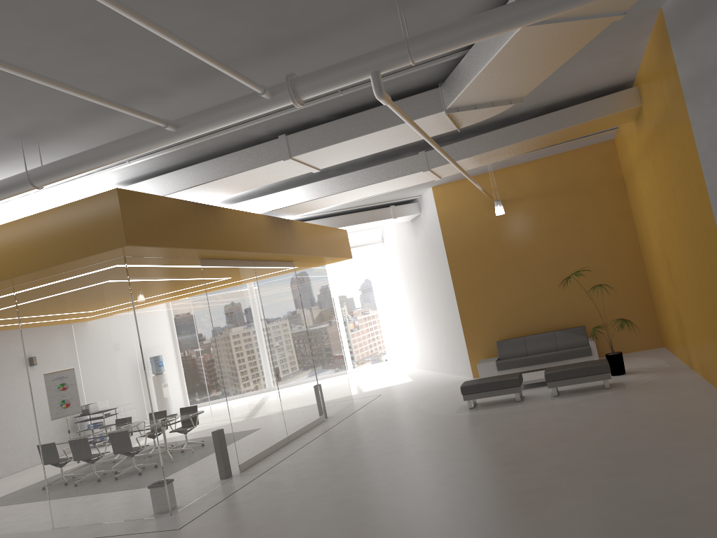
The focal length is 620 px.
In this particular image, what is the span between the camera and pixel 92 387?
804 centimetres

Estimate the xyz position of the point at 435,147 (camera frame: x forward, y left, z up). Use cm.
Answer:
(758, -94, 148)

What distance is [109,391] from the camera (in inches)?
313

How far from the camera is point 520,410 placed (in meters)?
9.57

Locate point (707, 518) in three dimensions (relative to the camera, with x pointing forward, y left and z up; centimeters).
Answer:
(451, -253, -181)

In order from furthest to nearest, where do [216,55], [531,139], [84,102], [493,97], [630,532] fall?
1. [531,139]
2. [493,97]
3. [84,102]
4. [216,55]
5. [630,532]

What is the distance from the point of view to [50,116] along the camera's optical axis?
20.3 feet

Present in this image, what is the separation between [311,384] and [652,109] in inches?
303

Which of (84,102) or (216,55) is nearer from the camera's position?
(216,55)

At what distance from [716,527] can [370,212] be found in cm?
1165

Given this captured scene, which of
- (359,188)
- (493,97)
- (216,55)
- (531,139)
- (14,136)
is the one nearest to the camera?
(216,55)

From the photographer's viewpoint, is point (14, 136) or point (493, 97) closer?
point (14, 136)

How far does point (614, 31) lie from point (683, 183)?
201 cm

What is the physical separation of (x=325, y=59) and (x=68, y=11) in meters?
2.47

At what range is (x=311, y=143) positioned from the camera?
7904 mm

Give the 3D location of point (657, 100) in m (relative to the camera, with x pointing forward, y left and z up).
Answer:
(7.87, -3.79, 2.13)

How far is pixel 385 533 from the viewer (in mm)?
5548

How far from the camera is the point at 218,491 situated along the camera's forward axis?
8424 mm

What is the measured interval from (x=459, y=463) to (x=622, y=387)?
3.81 meters

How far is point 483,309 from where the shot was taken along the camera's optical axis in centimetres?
1408

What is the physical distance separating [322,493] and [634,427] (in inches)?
147

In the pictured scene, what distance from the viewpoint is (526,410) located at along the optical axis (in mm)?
9469

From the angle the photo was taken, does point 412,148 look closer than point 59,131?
No
